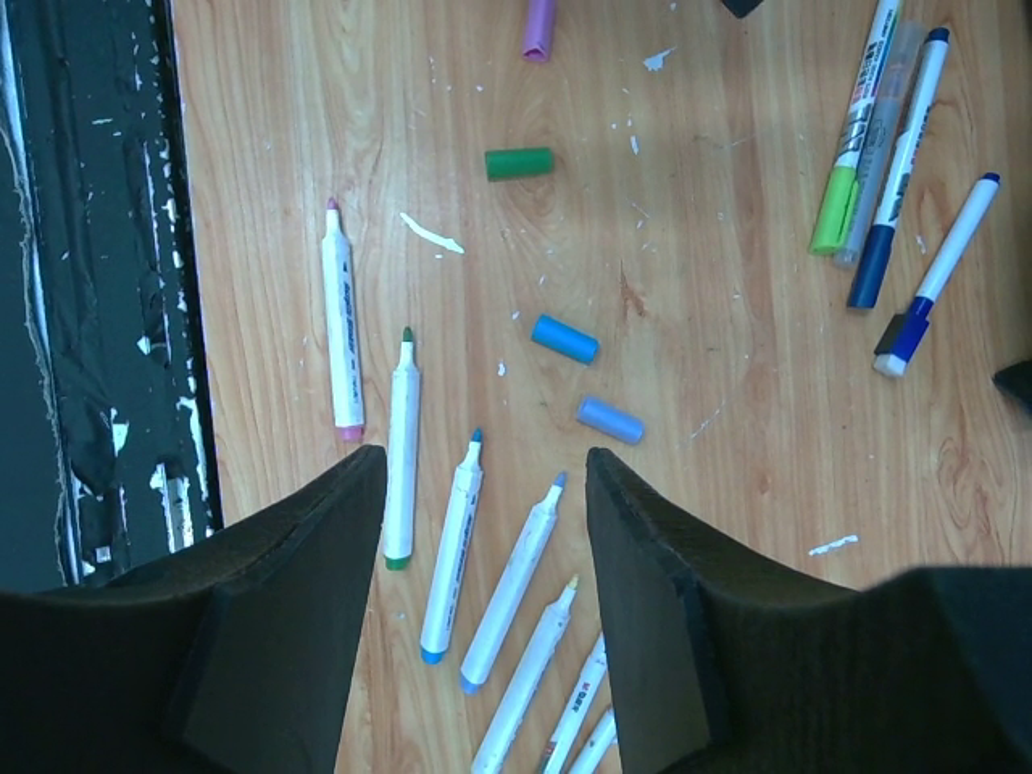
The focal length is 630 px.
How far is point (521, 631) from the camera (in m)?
0.302
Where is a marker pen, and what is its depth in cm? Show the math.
Position in the image: (524, 557)
Opposite edges: (465, 691), (561, 472)
Span in pixels = sqrt((561 - 465)^2 + (691 - 472)^2) = 239 px
Real span ≈ 11.2 cm
Distance from the camera = focal length * real span / span in pixels = 630 * 11.2 / 239 = 29.5 cm
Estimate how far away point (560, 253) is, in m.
0.301
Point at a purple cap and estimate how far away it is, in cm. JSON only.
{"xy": [542, 41], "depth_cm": 28.8}
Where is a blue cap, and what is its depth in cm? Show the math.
Position in the image: (553, 334)
Opposite edges: (534, 325), (596, 353)
Span in pixels = sqrt((596 - 534)^2 + (353 - 325)^2) = 68 px
Real span ≈ 3.1 cm
Distance from the camera = focal length * real span / span in pixels = 630 * 3.1 / 68 = 28.7 cm
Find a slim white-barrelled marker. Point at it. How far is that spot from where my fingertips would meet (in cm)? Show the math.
Where the fingertips would meet: pixel (484, 465), depth ≈ 14.9 cm
Slim white-barrelled marker: pixel (463, 499), depth ≈ 29.0 cm
Forward = object depth - fingertip depth = 29.0 - 14.9 = 14.1 cm
Right of the fingertips ≈ -1.6 cm
Down from the fingertips ≈ 3.4 cm
Distance = sqrt(forward^2 + right^2 + down^2) = sqrt(14.1^2 + (-1.6)^2 + 3.4^2) = 14.6 cm
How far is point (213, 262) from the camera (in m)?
0.291
